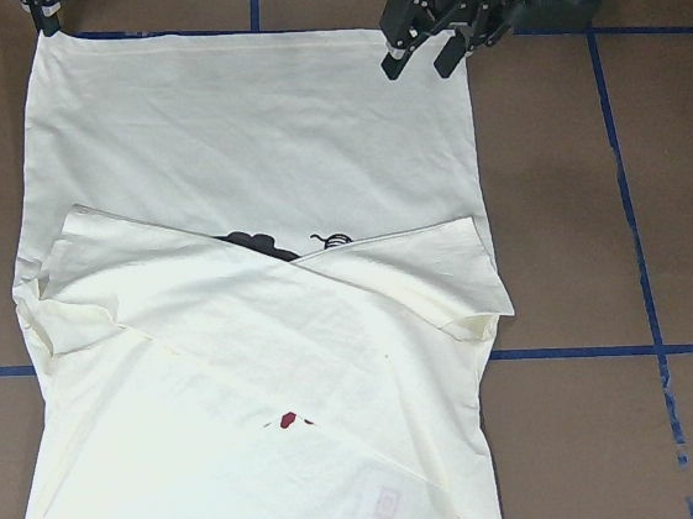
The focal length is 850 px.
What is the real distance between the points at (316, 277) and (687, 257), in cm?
39.5
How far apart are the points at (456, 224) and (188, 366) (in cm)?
31.3
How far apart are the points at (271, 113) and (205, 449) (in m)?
0.377
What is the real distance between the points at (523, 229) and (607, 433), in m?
0.228
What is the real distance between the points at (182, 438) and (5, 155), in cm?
36.8
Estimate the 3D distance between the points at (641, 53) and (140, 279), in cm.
64.3
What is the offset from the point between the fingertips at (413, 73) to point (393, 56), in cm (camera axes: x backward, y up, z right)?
4.3, 0.7, -2.3
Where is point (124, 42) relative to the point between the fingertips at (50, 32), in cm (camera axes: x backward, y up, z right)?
-4.9, 0.1, 7.0
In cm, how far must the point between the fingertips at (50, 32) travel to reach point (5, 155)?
14.4
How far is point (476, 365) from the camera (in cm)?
83.1
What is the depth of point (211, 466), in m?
0.789
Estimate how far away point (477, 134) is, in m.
0.957
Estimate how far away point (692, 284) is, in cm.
88.8
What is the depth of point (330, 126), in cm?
95.0
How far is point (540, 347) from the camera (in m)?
0.851
